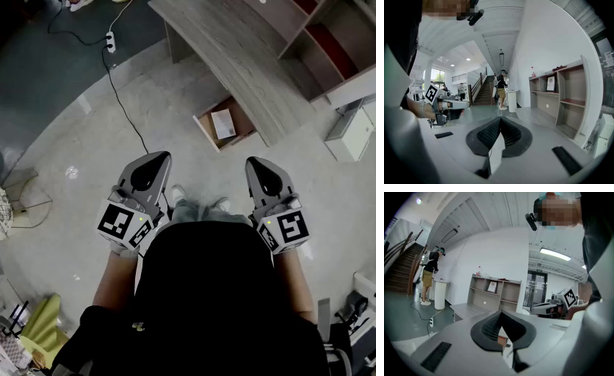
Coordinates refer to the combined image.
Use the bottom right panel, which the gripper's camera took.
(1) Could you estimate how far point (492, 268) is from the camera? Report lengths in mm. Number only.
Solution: 1034
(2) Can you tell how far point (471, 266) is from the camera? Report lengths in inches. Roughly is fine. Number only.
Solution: 47
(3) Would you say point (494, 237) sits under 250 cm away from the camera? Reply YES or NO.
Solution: YES
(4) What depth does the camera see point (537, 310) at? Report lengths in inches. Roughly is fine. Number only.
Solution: 7
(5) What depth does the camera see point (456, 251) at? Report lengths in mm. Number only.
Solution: 1595
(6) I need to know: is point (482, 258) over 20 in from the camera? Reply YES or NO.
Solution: YES
